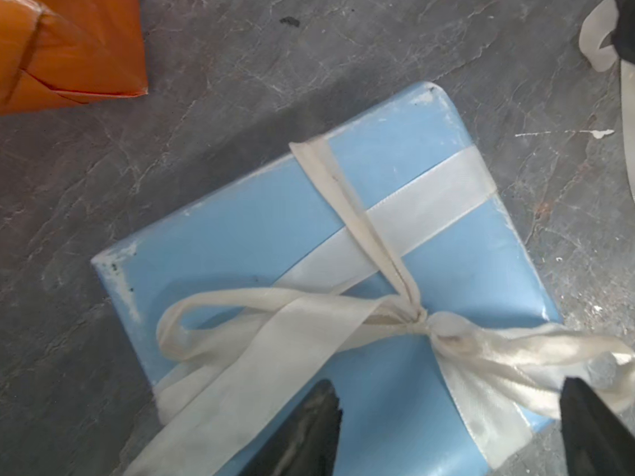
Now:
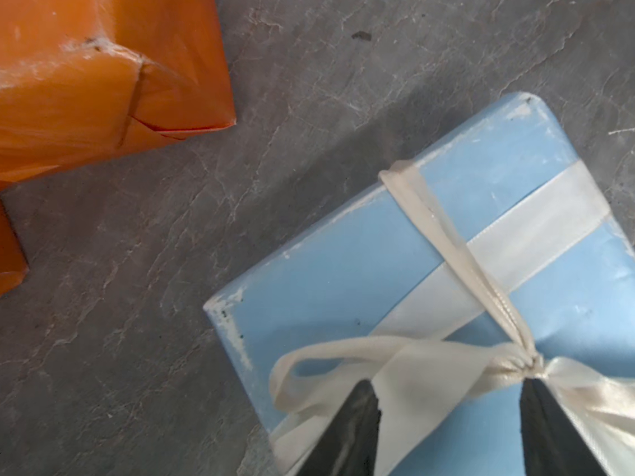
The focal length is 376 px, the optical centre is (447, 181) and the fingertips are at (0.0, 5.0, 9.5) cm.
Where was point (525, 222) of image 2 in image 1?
[421, 195]
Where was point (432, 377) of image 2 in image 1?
[319, 325]
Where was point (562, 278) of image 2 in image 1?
[450, 245]
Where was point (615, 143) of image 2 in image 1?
[520, 144]
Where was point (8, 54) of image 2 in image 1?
out of view
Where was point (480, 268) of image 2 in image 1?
[377, 233]
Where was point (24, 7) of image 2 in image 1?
out of view
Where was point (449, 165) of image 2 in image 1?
[356, 139]
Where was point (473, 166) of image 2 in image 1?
[378, 142]
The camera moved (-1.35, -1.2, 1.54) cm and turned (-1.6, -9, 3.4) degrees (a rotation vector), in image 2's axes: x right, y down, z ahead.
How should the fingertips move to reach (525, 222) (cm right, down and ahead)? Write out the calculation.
Same point in image 1: (421, 195)
Lens distortion: small
Corrected for the turn = (421, 195) rotated by (1.6, 9, -3.4) degrees = (481, 184)
Disparity in x = 481 - 525 = -44 px
Pixels from centre = 481 - 447 = 34 px
Depth = (focal length × move right - pixels from centre × move ahead) / disparity = (376 × (-1.35) - 34 × 1.54) / (-44) = (-507.6 - 52.36) / (-44) = -559.96 / (-44) = 12.7 cm
Right of the camera = (x - centre x) × depth / focal length = (525 - 447) × 12.7 / 376 = 2.6 cm
Down from the camera = (y - centre y) × depth / focal length = (222 - 181) × 12.7 / 376 = 1.4 cm
Offset = (right, down, depth) - fingertips = (2.6, 1.4, 12.7) - (0.0, 5.0, 9.5) = (2.6, -3.6, 3.2) cm
If I closed now, would that point be between the fingertips? no
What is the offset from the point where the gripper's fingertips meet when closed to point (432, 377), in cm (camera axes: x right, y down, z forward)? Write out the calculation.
Same point in image 1: (319, 325)
Lens distortion: small
Corrected for the turn = (319, 325) rotated by (1.6, 9, -3.4) degrees = (391, 313)
Disparity in y = 313 - 377 = -64 px
Pixels from centre = 313 - 181 = 132 px
Depth = (focal length × move down - pixels from centre × move ahead) / disparity = (376 × (-1.2) - 132 × 1.54) / (-64) = (-451.2 - 203.28) / (-64) = -654.48 / (-64) = 10.2 cm
Right of the camera ≈ -0.4 cm
Down from the camera ≈ 5.0 cm
Offset = (right, down, depth) - fingertips = (-0.4, 5.0, 10.2) - (0.0, 5.0, 9.5) = (-0.4, 0.0, 0.7) cm
If I closed now, would that point be between the fingertips? maybe
